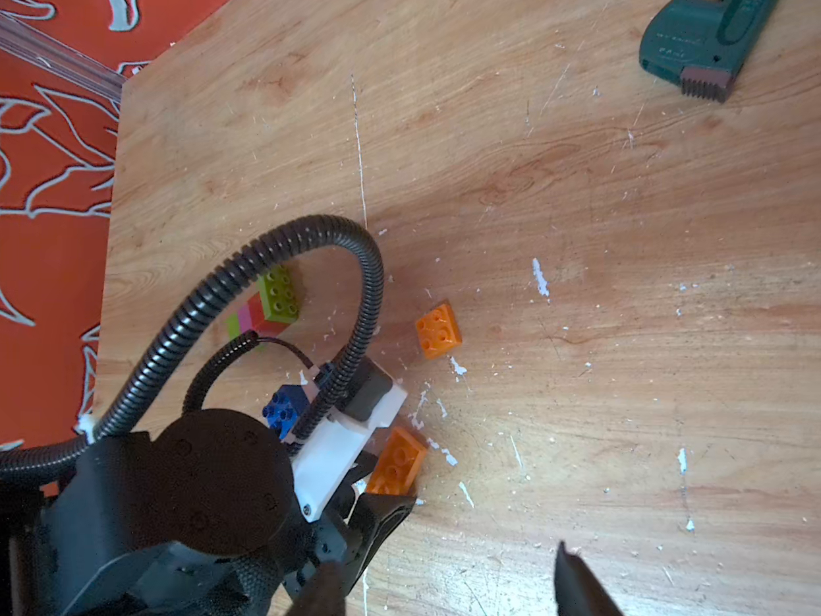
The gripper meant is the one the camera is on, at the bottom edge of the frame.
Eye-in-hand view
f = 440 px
> How far forward is the blue brick at (x=283, y=409), measured from the fingertips along where the gripper points? A rough figure will do.
23cm
> Is the blue brick at (x=283, y=409) sitting left or right of the fingertips?
left
> Is the lime green brick at (x=279, y=293) less than 54cm away from the gripper tips or not?
yes
